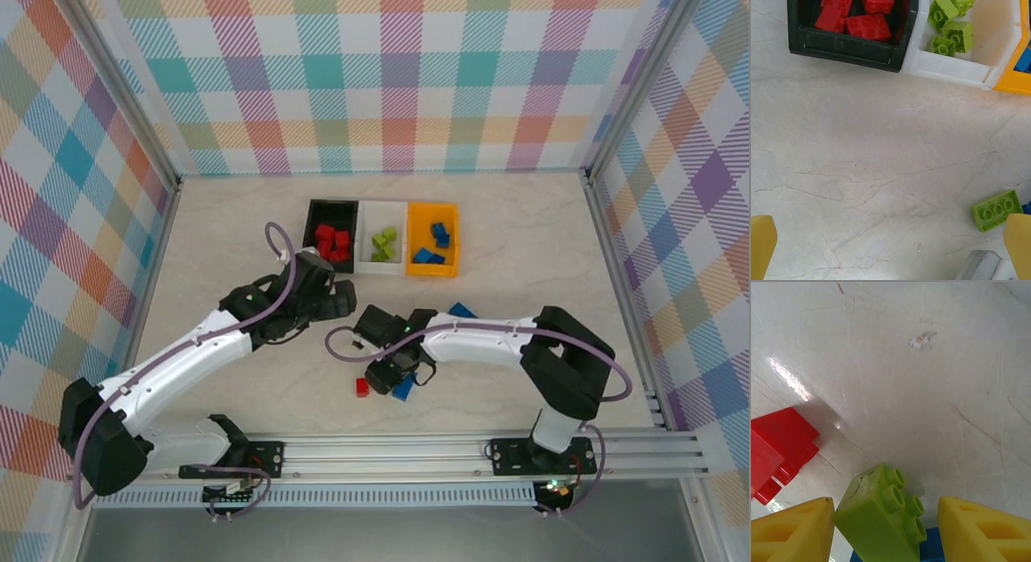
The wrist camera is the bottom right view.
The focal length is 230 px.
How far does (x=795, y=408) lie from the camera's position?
0.106m

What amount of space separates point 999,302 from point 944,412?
48mm

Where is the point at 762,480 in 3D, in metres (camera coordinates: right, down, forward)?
(-0.047, 0.022, 0.082)

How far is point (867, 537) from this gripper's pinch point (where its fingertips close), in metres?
0.015

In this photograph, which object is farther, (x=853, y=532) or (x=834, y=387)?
(x=834, y=387)

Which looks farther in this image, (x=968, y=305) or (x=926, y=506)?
(x=926, y=506)

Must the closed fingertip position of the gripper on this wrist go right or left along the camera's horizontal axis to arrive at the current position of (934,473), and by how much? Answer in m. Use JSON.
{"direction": "right", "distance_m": 0.022}

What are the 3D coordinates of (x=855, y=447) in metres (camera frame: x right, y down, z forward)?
(-0.017, 0.012, 0.109)

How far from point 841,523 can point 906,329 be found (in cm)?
7.9

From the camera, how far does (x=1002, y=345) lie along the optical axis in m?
0.093

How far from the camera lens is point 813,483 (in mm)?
115

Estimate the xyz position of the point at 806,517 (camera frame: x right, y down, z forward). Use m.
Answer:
(-0.027, 0.030, 0.072)

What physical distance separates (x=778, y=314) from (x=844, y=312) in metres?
0.030

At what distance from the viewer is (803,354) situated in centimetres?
10.0

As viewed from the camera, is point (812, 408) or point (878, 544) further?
point (812, 408)

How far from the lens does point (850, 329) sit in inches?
3.80

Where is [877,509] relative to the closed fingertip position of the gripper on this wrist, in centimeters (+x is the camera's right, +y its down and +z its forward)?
(-0.2, -0.6, -1.6)

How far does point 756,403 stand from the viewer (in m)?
0.107

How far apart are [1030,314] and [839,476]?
0.353ft

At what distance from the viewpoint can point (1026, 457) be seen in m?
0.103

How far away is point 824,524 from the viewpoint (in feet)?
0.260

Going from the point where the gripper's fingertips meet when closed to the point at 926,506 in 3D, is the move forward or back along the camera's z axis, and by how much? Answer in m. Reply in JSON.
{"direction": "forward", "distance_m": 0.020}

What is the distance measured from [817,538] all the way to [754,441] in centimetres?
4.0

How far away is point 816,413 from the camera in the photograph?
10.6 cm

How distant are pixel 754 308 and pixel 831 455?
0.244 ft
